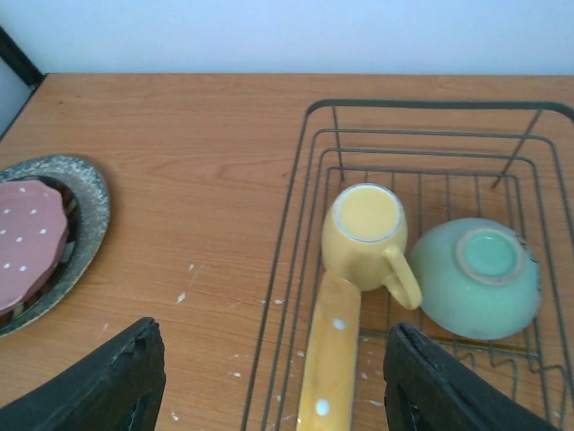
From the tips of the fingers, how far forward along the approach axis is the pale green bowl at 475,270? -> I'd say 184 millimeters.
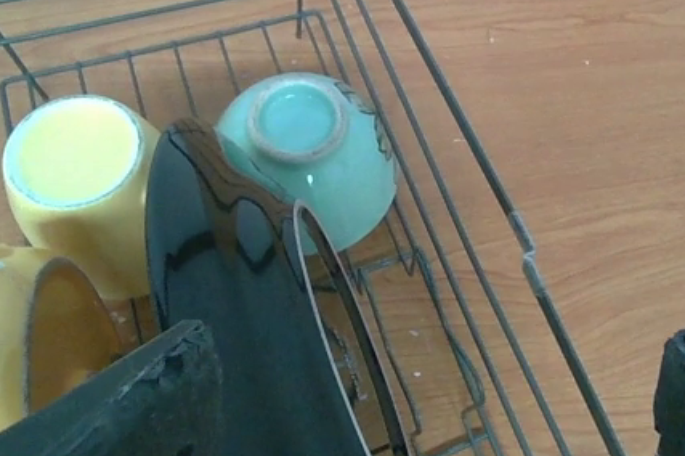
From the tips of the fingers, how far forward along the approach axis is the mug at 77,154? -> I'd say 165 millimeters.
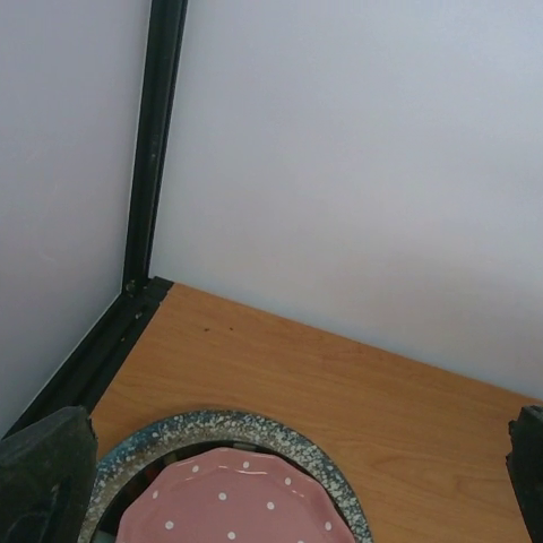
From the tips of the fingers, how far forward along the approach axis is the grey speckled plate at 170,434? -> I'd say 263 millimeters.
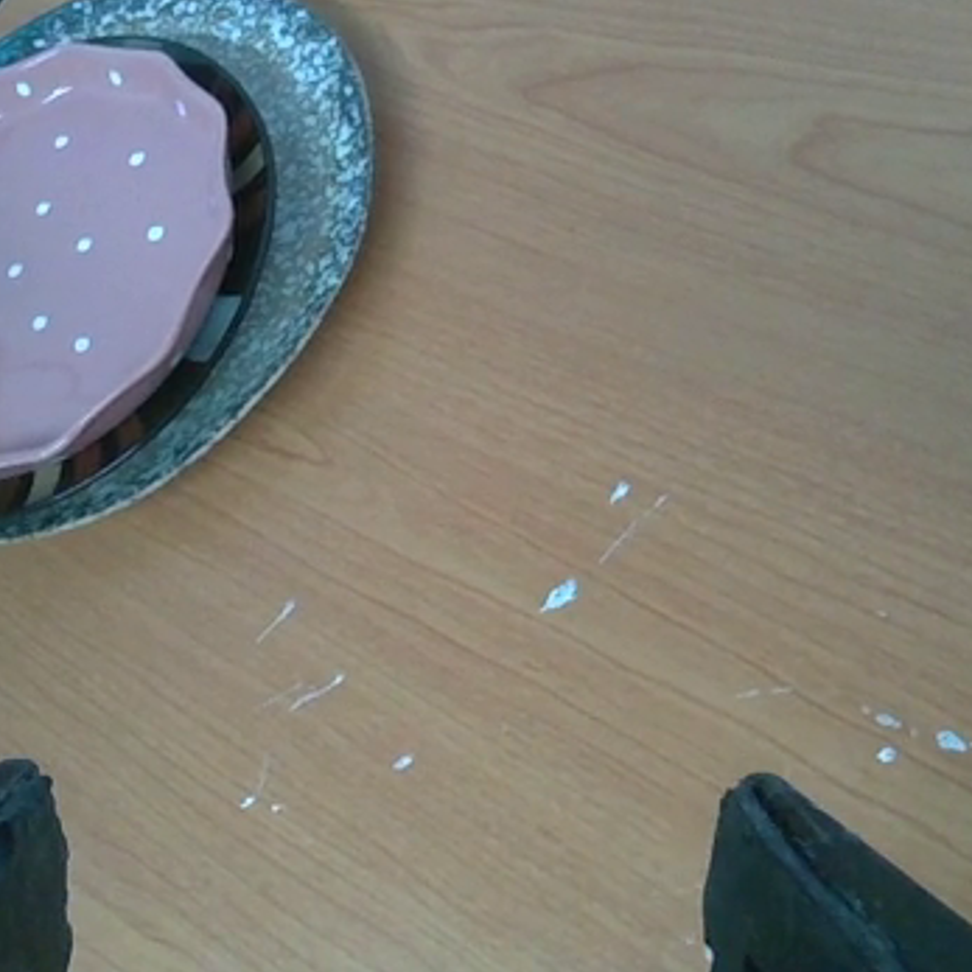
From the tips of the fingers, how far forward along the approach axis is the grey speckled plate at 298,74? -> I'd say 402 millimeters.
